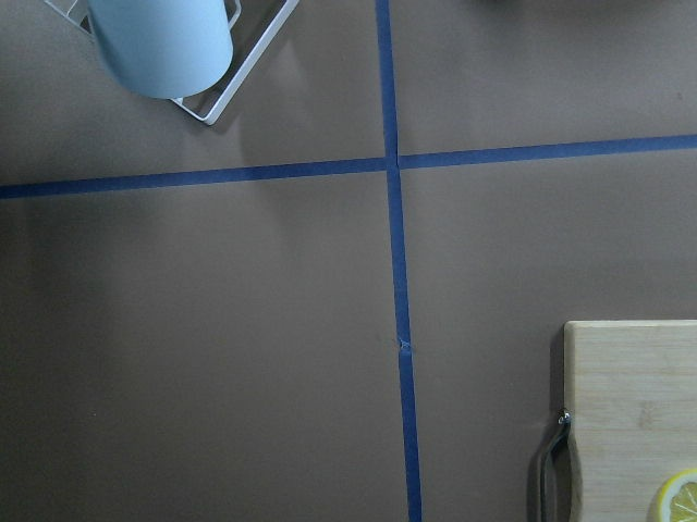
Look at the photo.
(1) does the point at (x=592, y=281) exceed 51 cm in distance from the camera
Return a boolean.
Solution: false
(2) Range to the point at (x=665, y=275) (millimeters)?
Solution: The point at (x=665, y=275) sits about 354 mm away.
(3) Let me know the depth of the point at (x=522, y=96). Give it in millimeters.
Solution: Somewhere near 358 mm.
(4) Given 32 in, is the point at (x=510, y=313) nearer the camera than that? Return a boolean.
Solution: true
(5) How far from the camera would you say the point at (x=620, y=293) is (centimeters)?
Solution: About 35.6 cm from the camera.
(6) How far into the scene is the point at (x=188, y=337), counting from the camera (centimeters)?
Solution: About 37.5 cm from the camera.
